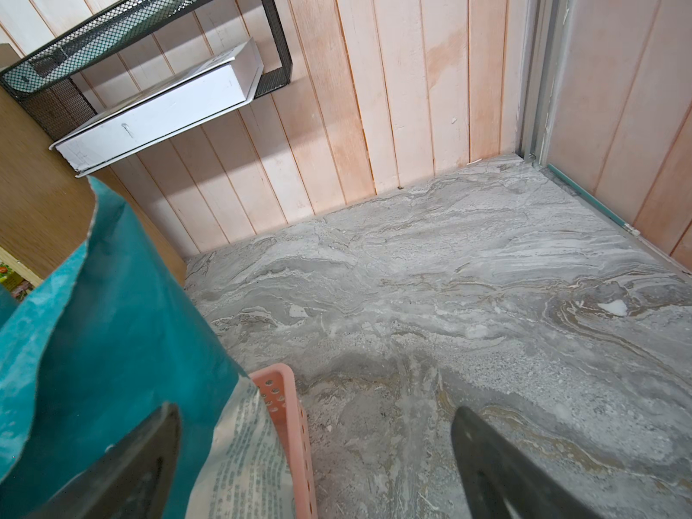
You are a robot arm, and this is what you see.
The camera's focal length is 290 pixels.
In the pointing direction, the distance still to close between the jaws and the pink basket @ 275,382 is 15.0 centimeters.
Seen from the wrist camera, the pink basket @ 275,382 is offset from the fingertips by 4.3 centimeters to the left.
